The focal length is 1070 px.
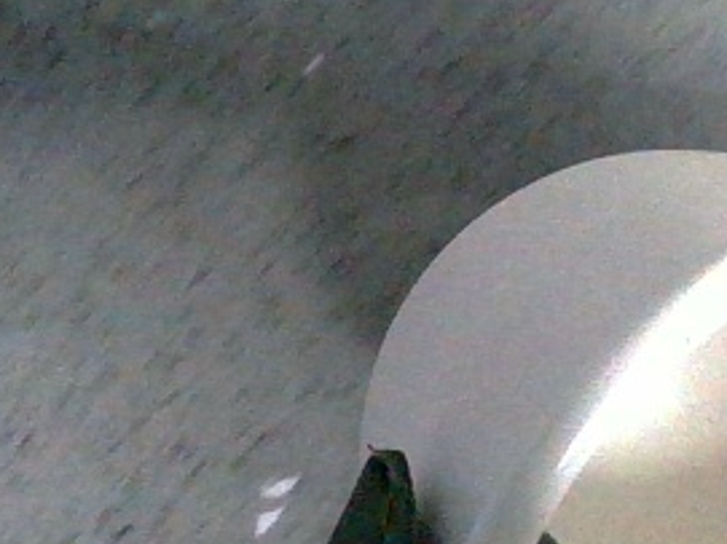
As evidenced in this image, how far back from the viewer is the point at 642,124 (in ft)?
0.740

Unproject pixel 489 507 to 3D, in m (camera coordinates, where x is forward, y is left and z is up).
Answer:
(0.074, -0.009, -0.016)

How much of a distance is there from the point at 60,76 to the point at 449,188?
0.081 m

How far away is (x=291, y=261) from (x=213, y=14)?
5.2 cm

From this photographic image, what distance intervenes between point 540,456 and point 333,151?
0.495 ft

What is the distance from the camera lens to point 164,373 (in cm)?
20.9

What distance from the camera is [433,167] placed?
0.719ft

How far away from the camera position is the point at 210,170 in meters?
0.213

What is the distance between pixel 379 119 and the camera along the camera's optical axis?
0.218 meters

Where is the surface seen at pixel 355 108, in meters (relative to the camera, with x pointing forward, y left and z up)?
(0.218, 0.002, 0.033)

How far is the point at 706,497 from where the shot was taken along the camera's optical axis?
173 millimetres

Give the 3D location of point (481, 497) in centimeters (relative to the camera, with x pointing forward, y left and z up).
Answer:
(7.6, -0.8, -1.6)

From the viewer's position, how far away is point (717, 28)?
0.229 metres

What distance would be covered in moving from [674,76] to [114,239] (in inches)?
4.76

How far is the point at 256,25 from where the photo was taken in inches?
8.50

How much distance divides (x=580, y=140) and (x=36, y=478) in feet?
0.422

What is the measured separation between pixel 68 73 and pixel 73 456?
75mm

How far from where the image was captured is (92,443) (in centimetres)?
20.7
